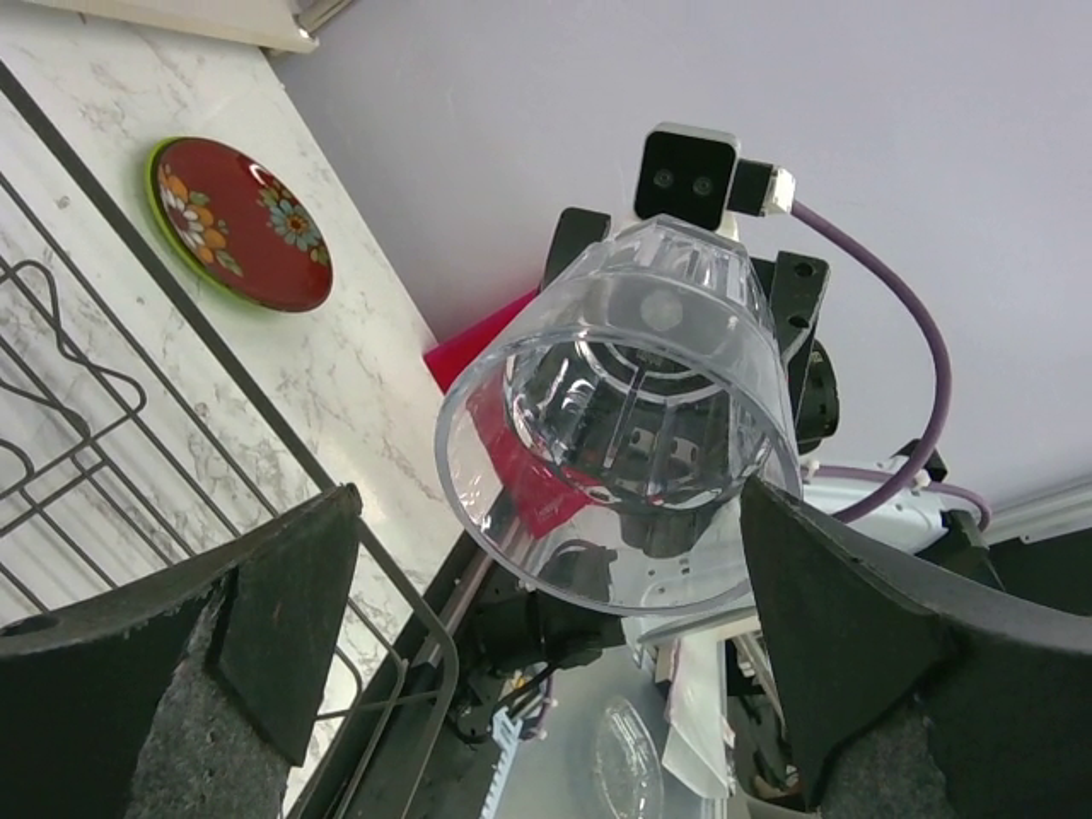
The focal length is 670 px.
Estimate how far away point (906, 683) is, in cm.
7.8
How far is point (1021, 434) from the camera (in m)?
0.77
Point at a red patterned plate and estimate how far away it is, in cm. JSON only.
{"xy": [232, 220], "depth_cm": 53.5}
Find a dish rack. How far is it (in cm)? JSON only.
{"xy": [89, 468], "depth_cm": 37.0}
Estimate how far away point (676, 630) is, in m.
0.92
